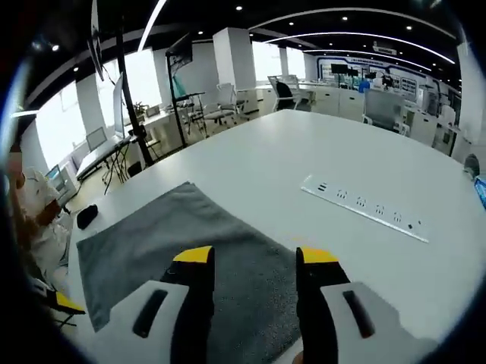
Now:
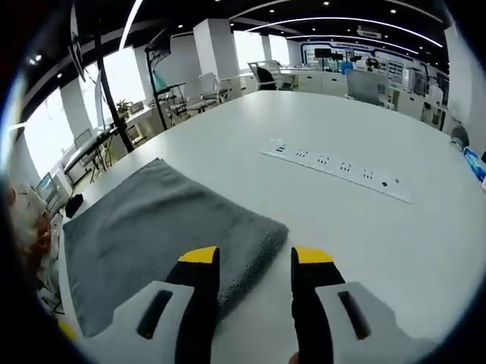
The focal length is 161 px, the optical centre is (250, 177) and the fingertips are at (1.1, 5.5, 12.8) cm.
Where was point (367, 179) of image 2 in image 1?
[397, 221]
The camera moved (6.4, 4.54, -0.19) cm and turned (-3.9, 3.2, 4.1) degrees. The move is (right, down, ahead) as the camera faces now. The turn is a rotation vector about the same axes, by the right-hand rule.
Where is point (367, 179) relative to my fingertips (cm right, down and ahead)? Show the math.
Match in image 1: (397, 221)
Lens distortion: too large to triangulate
Depth: about 20.3 cm
Right of the camera: about 18.4 cm
Down from the camera: about 0.3 cm
From the fingertips = (right, down, depth) - fingertips = (18.4, 0.3, 20.3) - (1.1, 5.5, 12.8) = (17.3, -5.2, 7.5) cm
Between the fingers? no
